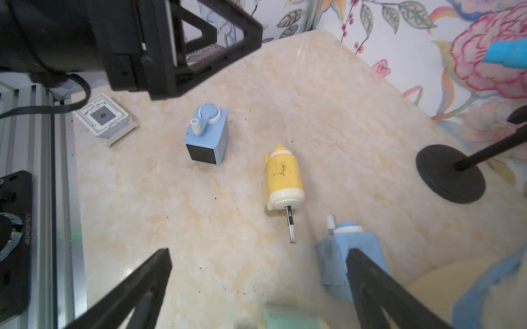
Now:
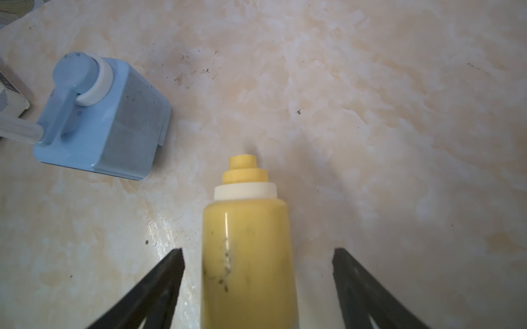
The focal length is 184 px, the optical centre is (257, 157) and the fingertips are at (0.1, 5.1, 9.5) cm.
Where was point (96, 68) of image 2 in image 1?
[217, 110]
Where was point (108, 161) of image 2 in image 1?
[218, 146]
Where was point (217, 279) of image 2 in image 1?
[280, 173]
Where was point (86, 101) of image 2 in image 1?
[211, 122]
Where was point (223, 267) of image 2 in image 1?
[281, 169]
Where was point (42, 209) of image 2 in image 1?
[146, 181]
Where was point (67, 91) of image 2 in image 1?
[208, 116]
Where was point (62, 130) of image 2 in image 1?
[202, 131]
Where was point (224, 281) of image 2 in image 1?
[282, 173]
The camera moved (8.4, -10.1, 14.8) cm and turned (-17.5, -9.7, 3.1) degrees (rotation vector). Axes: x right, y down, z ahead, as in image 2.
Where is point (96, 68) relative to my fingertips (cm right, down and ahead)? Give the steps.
Same point in image 1: (217, 110)
Lens distortion: small
With the camera's turn undone = (217, 110) rotated by (17.5, 9.7, -3.1) degrees = (241, 47)
Parallax in x = 241 - 96 = 145 px
Pixels from centre = 241 - 257 = -16 px
Depth = (focal length * move right - pixels from centre * move ahead) / parallax = (184 * 8.4 - (-16) * 14.8) / 145 = (1545.6 - (-236.8)) / 145 = 1782.4 / 145 = 12.3 cm
Right of the camera ~ -10.8 cm
Down from the camera ~ -5.6 cm
From the fingertips = (right, down, depth) - fingertips = (-10.8, -5.6, 12.3) - (0.1, 5.1, 9.5) = (-10.9, -10.7, 2.8) cm
Would closing now pinch that exact spot? no
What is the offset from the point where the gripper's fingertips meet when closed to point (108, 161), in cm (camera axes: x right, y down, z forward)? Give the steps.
Same point in image 1: (218, 146)
Lens distortion: small
With the camera's turn undone = (218, 146) rotated by (17.5, 9.7, -3.1) degrees = (246, 89)
Parallax in x = 246 - 108 = 138 px
Pixels from centre = 246 - 257 = -11 px
Depth = (focal length * move right - pixels from centre * move ahead) / parallax = (184 * 8.4 - (-11) * 14.8) / 138 = (1545.6 - (-162.8)) / 138 = 1708.4 / 138 = 12.4 cm
Right of the camera = (x - centre x) * depth / focal length = (108 - 257) * 12.4 / 184 = -10.0 cm
Down from the camera = (y - centre y) * depth / focal length = (161 - 157) * 12.4 / 184 = 0.3 cm
From the fingertips = (right, down, depth) - fingertips = (-10.0, 0.3, 12.4) - (0.1, 5.1, 9.5) = (-10.1, -4.8, 2.9) cm
Would closing now pinch that exact spot? no
